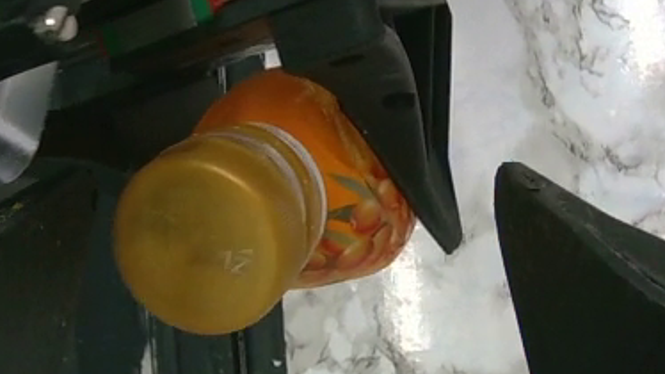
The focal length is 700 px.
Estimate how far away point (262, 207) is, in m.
0.14
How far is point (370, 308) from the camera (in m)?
0.42
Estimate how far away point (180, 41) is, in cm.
14.5
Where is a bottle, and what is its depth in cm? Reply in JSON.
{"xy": [274, 200], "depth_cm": 14.1}
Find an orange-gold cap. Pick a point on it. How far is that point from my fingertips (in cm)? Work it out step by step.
Where the fingertips would meet: pixel (292, 180), depth ≈ 14.9 cm
Orange-gold cap: pixel (212, 227), depth ≈ 14.2 cm
Forward = object depth - fingertip depth = 14.2 - 14.9 = -0.7 cm
Right of the fingertips ≈ -1.6 cm
Down from the fingertips ≈ 0.9 cm
Total distance = √(forward² + right² + down²) = √((-0.7)² + (-1.6)² + 0.9²) = 2.0 cm
